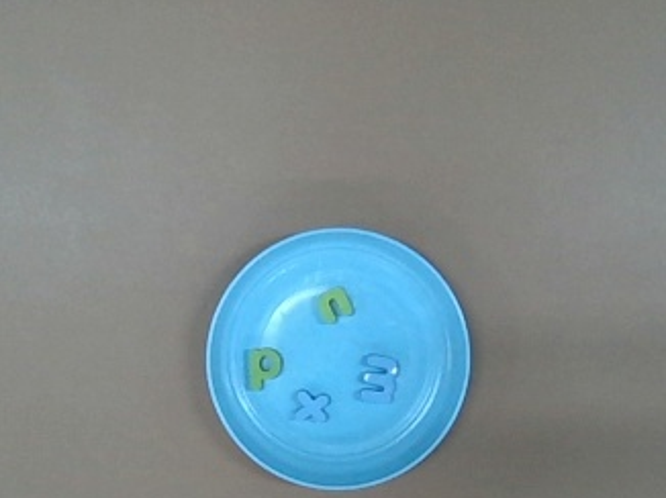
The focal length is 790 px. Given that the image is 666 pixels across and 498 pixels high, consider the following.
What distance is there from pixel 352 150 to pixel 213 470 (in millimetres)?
274

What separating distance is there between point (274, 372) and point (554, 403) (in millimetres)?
225

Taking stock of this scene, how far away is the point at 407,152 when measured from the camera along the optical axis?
2.049 feet

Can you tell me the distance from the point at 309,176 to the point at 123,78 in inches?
6.29

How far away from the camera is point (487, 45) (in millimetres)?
629

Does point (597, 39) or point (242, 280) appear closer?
point (242, 280)

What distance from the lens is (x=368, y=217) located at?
62.2cm

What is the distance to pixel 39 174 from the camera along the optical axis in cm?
60.9

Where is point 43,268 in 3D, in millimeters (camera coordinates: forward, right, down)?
(608, -223, 15)

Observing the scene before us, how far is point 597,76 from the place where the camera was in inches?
24.94

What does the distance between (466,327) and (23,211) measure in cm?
35.0

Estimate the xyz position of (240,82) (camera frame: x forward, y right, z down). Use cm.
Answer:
(61.8, -7.1, -12.6)

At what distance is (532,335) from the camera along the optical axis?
24.72 inches

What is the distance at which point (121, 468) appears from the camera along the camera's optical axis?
0.61m

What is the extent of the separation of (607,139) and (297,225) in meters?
0.25

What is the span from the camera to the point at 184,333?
61.3cm

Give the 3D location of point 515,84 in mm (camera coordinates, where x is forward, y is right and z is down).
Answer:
(630, 141, -126)

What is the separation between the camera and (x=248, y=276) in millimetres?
596

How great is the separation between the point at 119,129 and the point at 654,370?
0.46 meters
